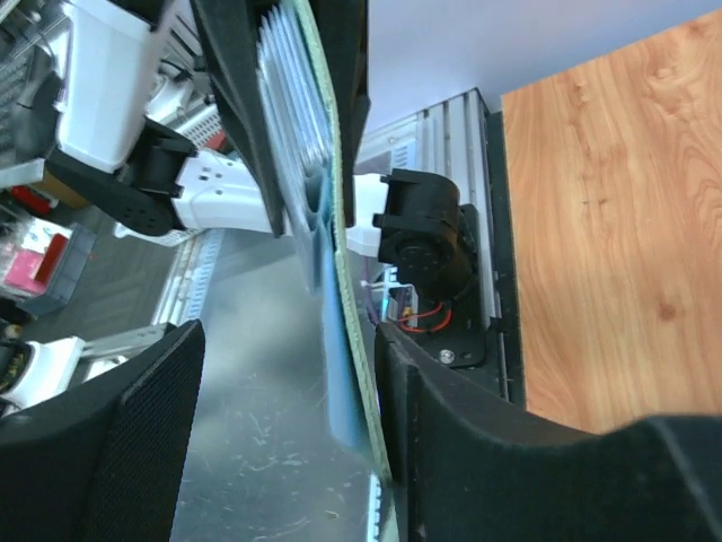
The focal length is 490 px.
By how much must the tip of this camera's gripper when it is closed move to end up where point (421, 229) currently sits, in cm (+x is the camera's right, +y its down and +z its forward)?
(7.2, -5.3, 27.0)

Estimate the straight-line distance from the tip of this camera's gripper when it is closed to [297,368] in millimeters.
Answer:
458

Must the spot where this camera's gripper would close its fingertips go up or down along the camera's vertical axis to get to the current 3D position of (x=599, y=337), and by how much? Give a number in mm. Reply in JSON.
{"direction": "down", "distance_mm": 38}

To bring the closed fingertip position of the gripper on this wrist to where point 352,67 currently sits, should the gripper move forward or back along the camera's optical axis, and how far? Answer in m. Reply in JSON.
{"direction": "forward", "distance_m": 0.023}

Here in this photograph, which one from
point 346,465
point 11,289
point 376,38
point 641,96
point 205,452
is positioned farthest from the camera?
point 11,289

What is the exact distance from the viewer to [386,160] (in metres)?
0.71

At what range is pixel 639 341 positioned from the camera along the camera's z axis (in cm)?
41.8

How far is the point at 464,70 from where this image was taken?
2.189 feet

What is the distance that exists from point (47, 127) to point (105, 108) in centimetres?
15.9

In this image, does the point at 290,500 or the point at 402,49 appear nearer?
the point at 290,500

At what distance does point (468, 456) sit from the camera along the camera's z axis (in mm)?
65

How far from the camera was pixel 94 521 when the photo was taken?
6.9 cm

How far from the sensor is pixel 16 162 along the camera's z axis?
49.0cm

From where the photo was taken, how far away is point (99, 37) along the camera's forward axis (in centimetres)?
30.3

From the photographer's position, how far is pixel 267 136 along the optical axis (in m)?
0.17

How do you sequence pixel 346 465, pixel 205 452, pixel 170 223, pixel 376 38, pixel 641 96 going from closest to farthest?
pixel 170 223 < pixel 346 465 < pixel 641 96 < pixel 205 452 < pixel 376 38

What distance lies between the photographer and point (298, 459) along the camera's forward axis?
52.1 cm

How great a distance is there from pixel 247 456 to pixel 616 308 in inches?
16.28

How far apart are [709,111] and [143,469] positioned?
0.58 metres

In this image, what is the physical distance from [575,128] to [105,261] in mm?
3162

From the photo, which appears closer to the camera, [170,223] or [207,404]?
[170,223]

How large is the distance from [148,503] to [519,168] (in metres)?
0.56

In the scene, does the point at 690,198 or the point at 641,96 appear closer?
the point at 690,198

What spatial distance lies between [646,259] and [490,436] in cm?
45.1

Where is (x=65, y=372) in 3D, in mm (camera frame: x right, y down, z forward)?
(-537, 184, 828)

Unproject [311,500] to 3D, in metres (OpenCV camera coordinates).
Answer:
(-0.050, 0.231, 0.486)

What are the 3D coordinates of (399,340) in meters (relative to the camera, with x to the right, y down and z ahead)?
(0.009, 0.017, 0.124)
